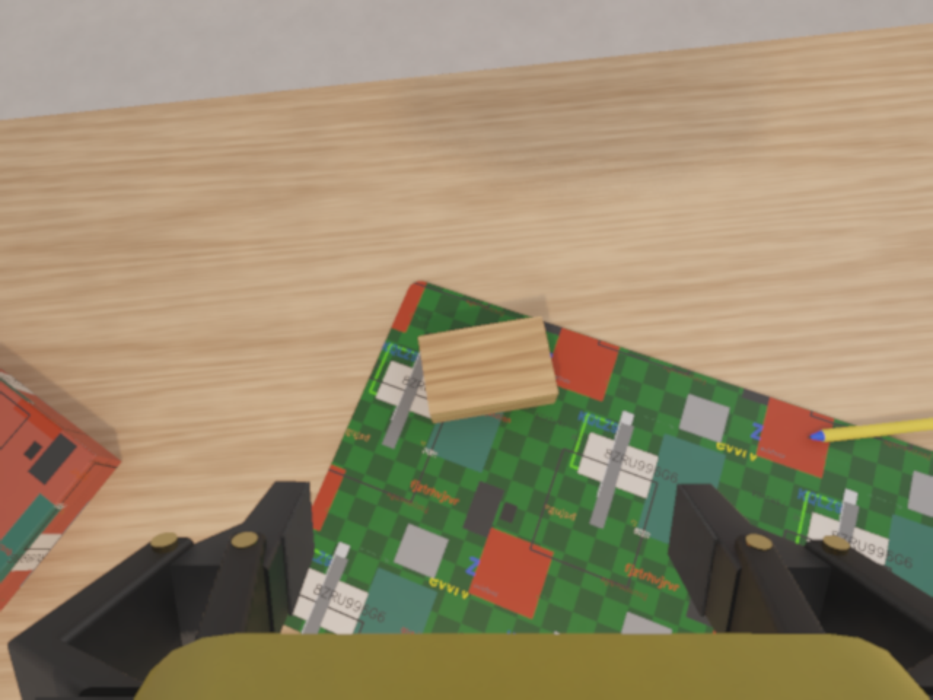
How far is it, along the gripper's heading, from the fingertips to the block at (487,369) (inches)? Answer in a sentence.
Moving straight along its axis, the tool tip reaches the level of the block at (487,369) after 10 in.
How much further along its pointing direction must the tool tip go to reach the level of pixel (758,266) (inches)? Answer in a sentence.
Depth-wise, along the approach, pixel (758,266) lies in front of the fingers by 13 in.
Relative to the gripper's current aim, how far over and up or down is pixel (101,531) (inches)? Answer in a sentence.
The lateral and vertical move bringing the gripper in line with pixel (101,531) is 10 in to the left and 7 in down.
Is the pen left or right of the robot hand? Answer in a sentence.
To bring the tool in line with the pen, nudge it right.
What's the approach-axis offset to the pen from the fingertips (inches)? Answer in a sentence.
The approach depth from the fingertips to the pen is about 9 in.
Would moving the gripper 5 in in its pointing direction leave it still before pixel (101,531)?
Yes
